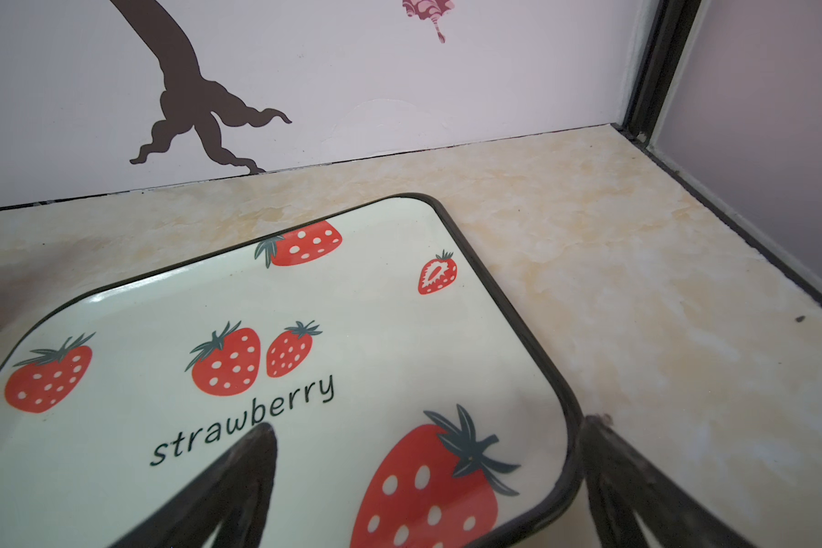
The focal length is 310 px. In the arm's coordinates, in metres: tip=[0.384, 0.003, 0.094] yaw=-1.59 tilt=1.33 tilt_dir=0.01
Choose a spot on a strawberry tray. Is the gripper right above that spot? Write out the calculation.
Strawberry tray: at (517, 322)
Where the gripper would land: (443, 508)
Gap right in the picture ≈ 0.053 m
Gap up in the picture ≈ 0.086 m
Picture right, in the arm's axes = (cos(yaw), sin(yaw)) = (cos(-1.59), sin(-1.59)) = (-0.019, -1.000)
Picture up, in the arm's axes = (-sin(yaw), cos(yaw)) = (1.000, -0.019)
Move = gap right × picture right + gap up × picture up = 0.053 × (-0.019, -1.000) + 0.086 × (1.000, -0.019) = (0.085, -0.055) m
New position = tip + move = (0.384, 0.003) + (0.085, -0.055) = (0.469, -0.052) m
Distance to move = √(0.085² + (-0.055)²) = 0.101 m
Lined up (within 0.02 m)? 0.101 ≥ 0.02, so no
